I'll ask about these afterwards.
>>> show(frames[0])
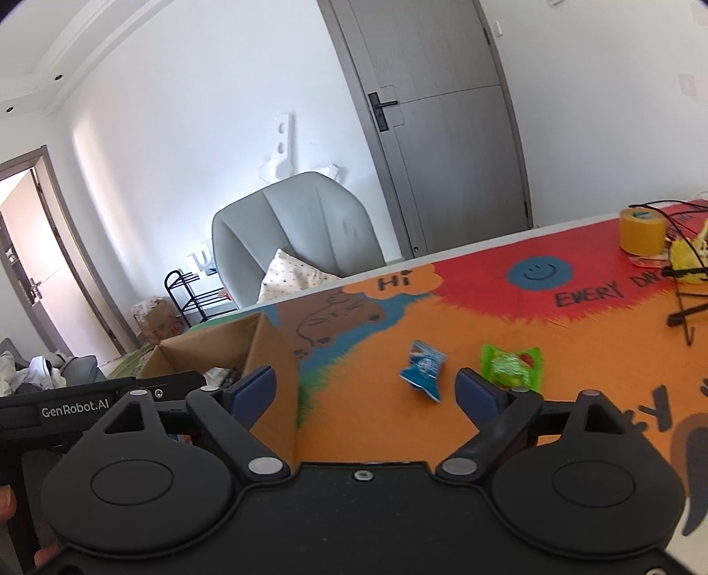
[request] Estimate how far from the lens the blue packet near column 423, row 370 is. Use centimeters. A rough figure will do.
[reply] Approx. 29 cm
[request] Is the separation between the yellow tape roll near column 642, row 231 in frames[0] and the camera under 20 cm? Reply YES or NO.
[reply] NO
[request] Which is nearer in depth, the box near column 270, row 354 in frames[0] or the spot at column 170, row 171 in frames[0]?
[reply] The box near column 270, row 354 in frames[0]
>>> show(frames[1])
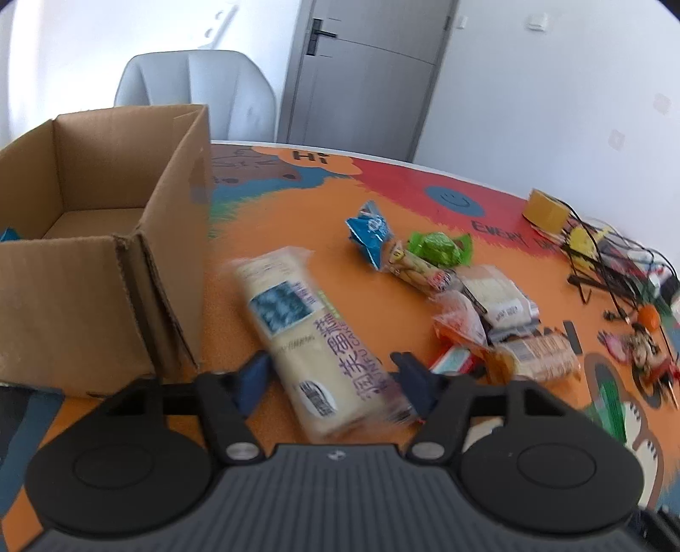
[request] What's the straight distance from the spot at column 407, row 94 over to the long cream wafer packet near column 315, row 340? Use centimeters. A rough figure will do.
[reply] Approx. 195 cm
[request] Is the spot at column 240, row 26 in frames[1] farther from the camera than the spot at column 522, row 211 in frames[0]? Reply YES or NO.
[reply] NO
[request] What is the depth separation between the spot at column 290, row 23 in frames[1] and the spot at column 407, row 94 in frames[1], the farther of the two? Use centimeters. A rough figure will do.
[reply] Approx. 35 cm
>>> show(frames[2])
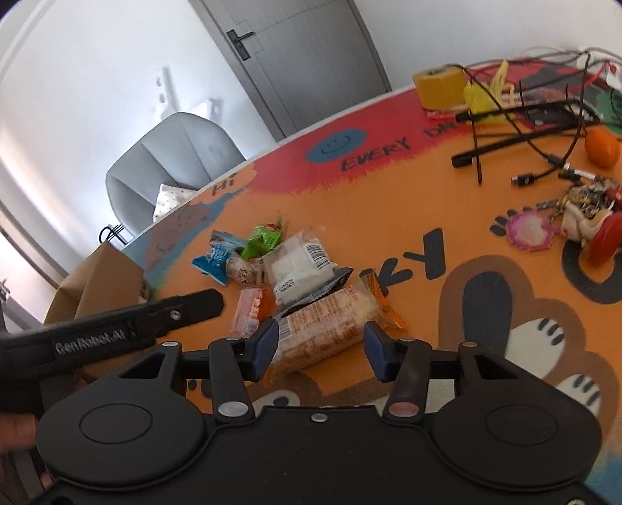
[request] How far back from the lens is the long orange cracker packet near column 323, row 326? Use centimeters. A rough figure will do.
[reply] Approx. 18 cm
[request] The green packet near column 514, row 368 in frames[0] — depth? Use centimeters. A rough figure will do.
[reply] Approx. 26 cm
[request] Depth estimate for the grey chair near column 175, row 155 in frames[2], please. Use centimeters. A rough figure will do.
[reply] Approx. 88 cm
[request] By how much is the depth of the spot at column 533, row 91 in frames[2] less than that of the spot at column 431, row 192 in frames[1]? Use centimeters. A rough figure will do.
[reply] 17 cm
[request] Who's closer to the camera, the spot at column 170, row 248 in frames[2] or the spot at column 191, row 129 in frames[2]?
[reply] The spot at column 170, row 248 in frames[2]
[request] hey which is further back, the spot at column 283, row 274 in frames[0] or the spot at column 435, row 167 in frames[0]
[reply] The spot at column 435, row 167 in frames[0]
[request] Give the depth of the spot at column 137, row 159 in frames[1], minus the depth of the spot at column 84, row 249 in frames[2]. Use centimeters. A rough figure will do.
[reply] -190 cm
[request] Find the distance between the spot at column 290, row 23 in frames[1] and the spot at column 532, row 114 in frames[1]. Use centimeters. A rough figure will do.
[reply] Approx. 133 cm
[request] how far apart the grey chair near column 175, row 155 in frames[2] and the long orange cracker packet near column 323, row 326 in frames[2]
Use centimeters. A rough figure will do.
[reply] Approx. 95 cm
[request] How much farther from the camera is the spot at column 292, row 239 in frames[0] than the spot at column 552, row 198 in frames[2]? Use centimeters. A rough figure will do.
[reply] 79 cm
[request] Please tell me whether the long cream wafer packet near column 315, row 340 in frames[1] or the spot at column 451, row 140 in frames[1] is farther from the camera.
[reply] The spot at column 451, row 140 in frames[1]
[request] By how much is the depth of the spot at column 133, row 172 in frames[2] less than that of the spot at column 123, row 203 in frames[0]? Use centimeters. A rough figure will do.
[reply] 117 cm
